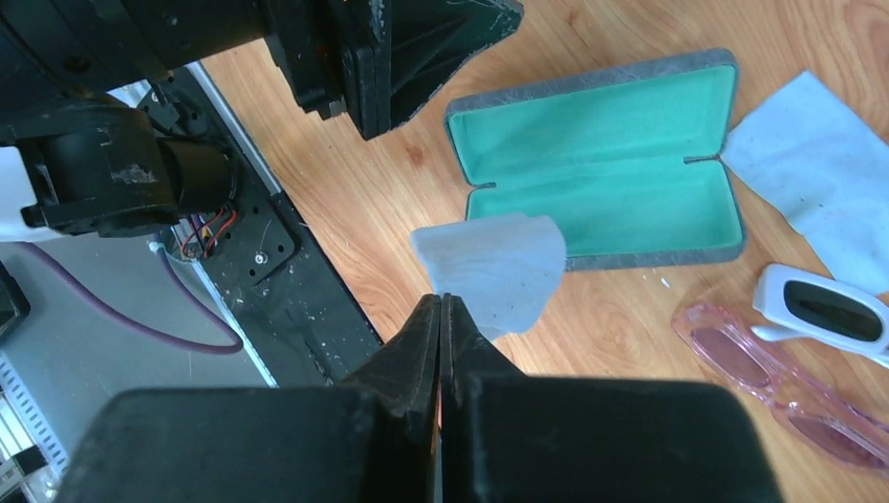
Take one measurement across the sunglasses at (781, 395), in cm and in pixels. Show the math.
Actual size ≈ 3.5 cm
Edges: (769, 412), (802, 368)
Size in pixels = sqrt((802 - 769)^2 + (412 - 368)^2) = 55 px
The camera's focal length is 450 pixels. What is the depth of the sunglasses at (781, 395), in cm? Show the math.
Depth = focal length * actual size / size in pixels = 450 * 3.5 / 55 = 28.6 cm
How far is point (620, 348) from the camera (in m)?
0.321
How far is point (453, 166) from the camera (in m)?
0.336
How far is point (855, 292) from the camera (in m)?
0.265
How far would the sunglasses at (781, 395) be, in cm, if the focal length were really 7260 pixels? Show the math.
Depth = focal length * actual size / size in pixels = 7260 * 3.5 / 55 = 462.0 cm
